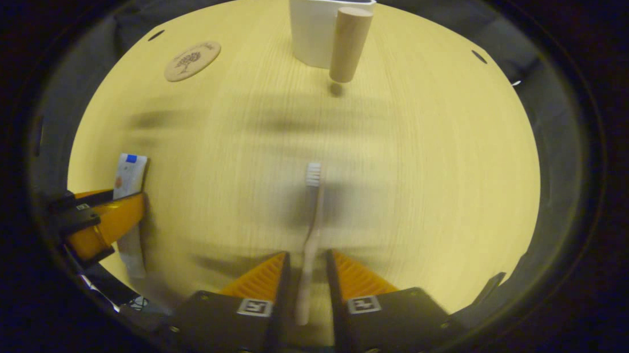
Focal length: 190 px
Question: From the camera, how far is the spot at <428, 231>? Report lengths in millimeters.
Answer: 147

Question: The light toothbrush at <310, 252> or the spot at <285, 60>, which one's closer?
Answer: light toothbrush at <310, 252>

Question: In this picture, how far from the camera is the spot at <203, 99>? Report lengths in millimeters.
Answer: 152

